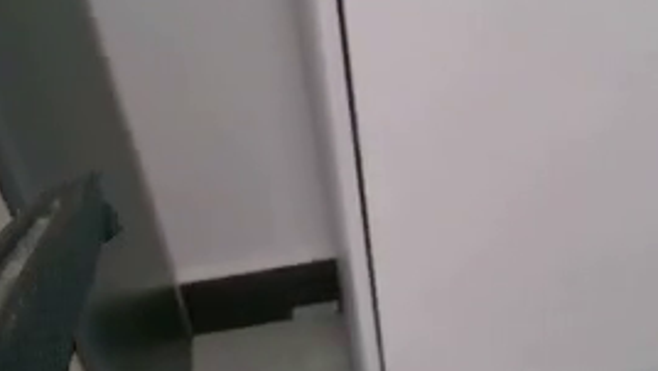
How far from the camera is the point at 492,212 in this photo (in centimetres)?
49.5

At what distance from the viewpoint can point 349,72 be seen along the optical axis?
17.08 inches

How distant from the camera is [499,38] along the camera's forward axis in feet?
1.396

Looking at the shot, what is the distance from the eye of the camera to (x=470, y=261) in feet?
1.694

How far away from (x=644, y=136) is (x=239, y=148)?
0.401m

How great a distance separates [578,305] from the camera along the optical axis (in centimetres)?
55.4

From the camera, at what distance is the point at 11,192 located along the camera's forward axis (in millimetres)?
446

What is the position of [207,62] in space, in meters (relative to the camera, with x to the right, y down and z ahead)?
(-0.105, -0.106, 0.713)

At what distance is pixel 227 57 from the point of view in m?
0.713

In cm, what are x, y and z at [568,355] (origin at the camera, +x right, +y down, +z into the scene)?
(17.7, 12.6, 58.3)

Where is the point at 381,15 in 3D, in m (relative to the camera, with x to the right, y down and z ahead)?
(0.027, -0.085, 0.410)

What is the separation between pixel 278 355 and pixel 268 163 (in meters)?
0.215

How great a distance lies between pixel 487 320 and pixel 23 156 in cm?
31.7

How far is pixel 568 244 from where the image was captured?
0.518m

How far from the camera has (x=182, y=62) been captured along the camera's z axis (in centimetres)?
71.0
